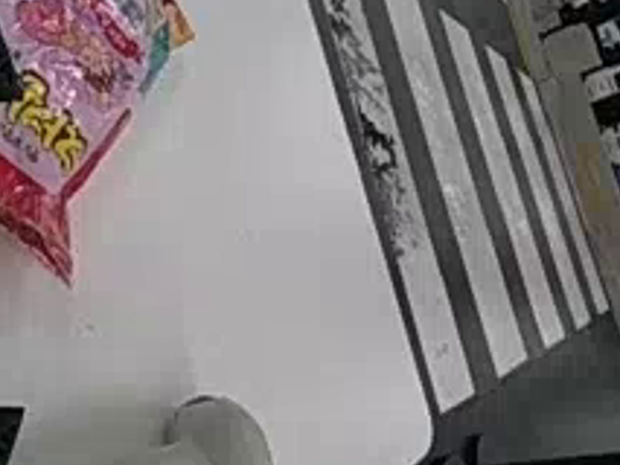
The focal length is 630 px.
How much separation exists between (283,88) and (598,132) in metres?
7.992

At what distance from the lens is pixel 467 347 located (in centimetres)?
284.7

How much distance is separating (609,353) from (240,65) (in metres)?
5.515

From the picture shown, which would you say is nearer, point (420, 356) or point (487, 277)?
point (420, 356)

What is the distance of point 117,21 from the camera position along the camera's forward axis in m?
0.351

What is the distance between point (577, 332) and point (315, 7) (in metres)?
3.168

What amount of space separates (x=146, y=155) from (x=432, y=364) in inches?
88.51

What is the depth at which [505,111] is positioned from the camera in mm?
4865

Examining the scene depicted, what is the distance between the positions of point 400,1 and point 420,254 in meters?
1.611

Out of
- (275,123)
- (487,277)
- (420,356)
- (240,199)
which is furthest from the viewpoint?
(487,277)

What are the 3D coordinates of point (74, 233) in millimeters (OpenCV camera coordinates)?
(-132, 1, 342)

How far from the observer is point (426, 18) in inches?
153.07

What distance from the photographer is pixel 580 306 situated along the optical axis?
4979mm

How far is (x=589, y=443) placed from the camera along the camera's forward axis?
4.049 meters

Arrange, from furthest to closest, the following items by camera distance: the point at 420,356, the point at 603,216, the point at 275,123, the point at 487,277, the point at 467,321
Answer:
1. the point at 603,216
2. the point at 487,277
3. the point at 467,321
4. the point at 420,356
5. the point at 275,123

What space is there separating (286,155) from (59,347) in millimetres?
298

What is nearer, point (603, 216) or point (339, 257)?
point (339, 257)

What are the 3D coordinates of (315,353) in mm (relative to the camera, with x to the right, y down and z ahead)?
(3, 96, 505)

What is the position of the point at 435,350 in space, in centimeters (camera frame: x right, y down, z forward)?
(49.0, 47.2, 257.1)

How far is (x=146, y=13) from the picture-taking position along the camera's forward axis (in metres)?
0.377

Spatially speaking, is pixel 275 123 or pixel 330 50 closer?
pixel 275 123

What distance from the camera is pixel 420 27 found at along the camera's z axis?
3.753 metres

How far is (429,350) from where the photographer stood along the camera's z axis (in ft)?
8.318
